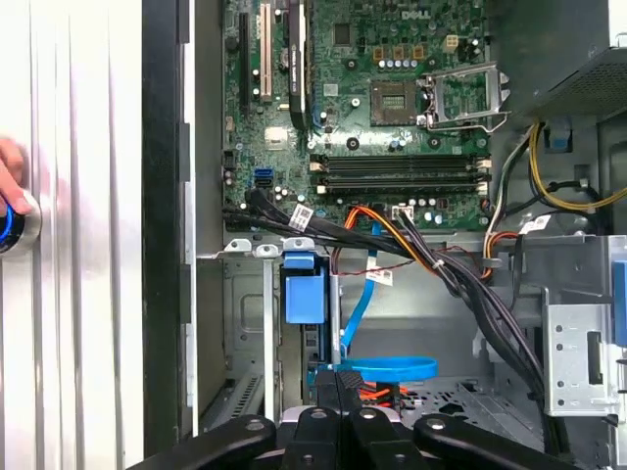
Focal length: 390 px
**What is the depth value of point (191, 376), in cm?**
21

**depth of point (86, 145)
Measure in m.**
0.38

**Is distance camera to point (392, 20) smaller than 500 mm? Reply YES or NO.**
YES

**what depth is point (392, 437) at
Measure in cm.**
10

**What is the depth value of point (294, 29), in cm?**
29

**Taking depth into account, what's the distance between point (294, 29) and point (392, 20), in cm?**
12

